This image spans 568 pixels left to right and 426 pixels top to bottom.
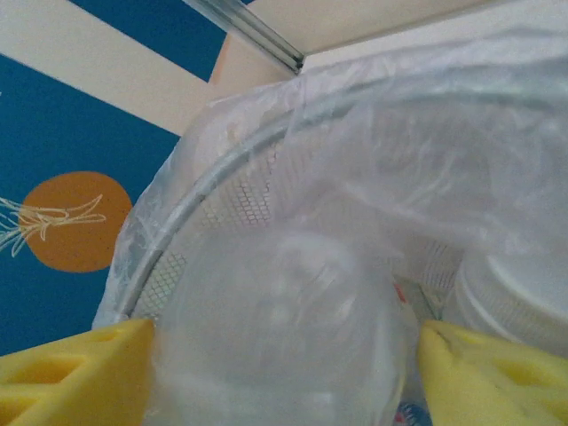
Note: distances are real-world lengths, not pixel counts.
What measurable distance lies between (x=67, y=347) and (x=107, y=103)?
1.792ft

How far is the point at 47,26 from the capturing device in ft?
1.553

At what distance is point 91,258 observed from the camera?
21.86 inches

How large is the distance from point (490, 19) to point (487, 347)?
1.439ft

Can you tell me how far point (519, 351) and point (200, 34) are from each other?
0.652 m

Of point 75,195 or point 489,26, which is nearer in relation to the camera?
point 489,26

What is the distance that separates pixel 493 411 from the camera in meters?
0.062

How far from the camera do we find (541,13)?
346 mm

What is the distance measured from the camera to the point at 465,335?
0.081 meters

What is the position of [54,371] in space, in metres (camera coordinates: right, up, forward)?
(-0.048, -0.033, 0.073)

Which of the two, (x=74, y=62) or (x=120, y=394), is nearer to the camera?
(x=120, y=394)

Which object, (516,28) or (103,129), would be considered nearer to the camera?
(516,28)

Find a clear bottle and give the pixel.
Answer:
(284, 337)

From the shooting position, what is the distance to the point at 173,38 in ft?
1.878

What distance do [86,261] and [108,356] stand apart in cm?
55.5

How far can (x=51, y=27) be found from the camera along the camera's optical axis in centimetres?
47.6

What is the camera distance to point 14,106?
0.468 metres

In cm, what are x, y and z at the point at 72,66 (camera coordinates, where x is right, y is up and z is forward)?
(-30.2, 21.2, 49.7)
